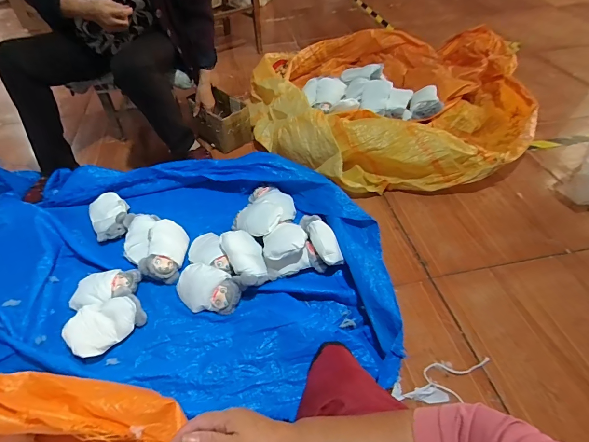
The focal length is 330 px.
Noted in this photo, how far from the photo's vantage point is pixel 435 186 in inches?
44.88

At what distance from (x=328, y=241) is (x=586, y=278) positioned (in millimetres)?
700

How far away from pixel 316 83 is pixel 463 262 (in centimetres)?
88.2

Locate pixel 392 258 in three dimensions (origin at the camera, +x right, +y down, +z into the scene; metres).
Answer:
(0.288, 0.111, 1.007)

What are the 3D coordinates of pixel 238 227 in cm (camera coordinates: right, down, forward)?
(-17.5, 2.0, 100.8)

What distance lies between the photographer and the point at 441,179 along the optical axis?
1.126 meters

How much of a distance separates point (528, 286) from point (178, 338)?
93.3 centimetres

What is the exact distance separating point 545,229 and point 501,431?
964 mm

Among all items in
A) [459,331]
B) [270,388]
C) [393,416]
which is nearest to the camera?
[393,416]

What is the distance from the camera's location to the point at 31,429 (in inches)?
21.63

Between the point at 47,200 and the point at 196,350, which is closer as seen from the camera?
the point at 196,350

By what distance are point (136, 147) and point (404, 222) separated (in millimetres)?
1166

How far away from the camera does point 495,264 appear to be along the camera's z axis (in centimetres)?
101.2

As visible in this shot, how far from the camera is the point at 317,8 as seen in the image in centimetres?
209.9

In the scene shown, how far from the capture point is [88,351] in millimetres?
753

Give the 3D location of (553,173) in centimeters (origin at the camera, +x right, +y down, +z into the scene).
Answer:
(90.4, -16.5, 123.5)

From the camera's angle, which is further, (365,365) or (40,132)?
(40,132)

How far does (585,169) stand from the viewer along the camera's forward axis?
3.502ft

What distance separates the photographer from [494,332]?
0.865 meters

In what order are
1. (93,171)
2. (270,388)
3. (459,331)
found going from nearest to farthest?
(270,388) < (459,331) < (93,171)

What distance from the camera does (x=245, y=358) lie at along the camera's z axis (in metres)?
0.786

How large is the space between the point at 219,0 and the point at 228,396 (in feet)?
6.886
